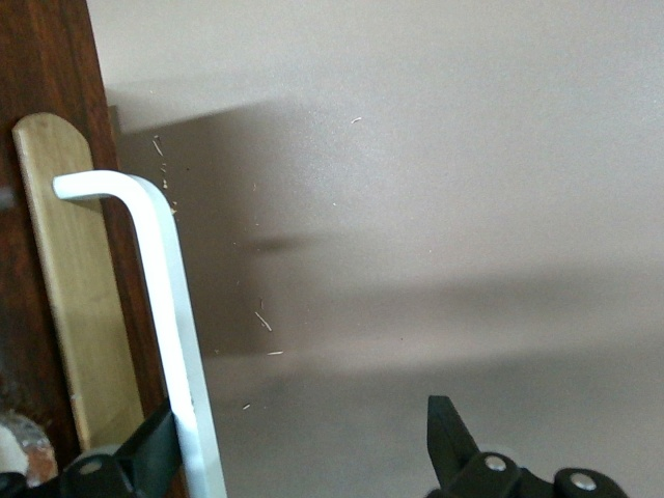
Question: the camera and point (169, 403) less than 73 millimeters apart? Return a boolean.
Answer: false

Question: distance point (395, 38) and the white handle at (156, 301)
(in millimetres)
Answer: 212

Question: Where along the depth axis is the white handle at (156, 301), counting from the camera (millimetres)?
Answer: 125

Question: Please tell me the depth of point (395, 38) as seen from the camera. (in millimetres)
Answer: 246

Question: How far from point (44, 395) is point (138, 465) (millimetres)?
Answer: 40

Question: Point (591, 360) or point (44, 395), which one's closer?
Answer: point (44, 395)

